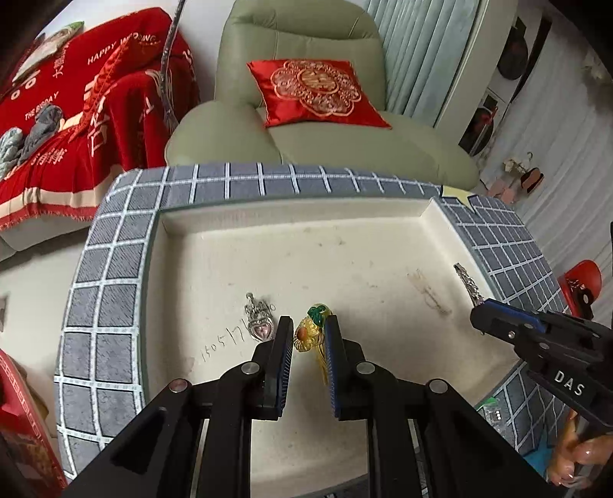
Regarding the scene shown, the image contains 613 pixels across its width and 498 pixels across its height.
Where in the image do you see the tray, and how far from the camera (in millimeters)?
(345, 215), 230 millimeters

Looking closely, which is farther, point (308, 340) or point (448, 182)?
point (448, 182)

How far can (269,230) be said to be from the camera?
0.21 m

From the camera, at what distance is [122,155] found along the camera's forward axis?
452 mm

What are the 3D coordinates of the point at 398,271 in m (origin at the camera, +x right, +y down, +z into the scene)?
(0.083, 0.009, 0.210)

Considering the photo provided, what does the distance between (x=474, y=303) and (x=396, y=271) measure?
3.18 inches

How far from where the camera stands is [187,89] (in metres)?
0.80

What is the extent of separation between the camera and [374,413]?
57 mm

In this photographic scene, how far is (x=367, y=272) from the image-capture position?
20.1 cm

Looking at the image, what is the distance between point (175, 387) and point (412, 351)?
0.16 meters

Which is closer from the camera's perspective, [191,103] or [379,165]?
[379,165]

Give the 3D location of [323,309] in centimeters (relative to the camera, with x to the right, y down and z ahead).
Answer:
(0.8, 2.7, 13.4)

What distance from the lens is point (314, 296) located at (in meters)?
0.18

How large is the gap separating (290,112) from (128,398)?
710mm

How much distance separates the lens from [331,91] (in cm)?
61.5

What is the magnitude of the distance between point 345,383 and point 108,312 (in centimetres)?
17.9

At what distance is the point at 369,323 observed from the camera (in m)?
0.17

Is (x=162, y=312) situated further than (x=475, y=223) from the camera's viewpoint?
No
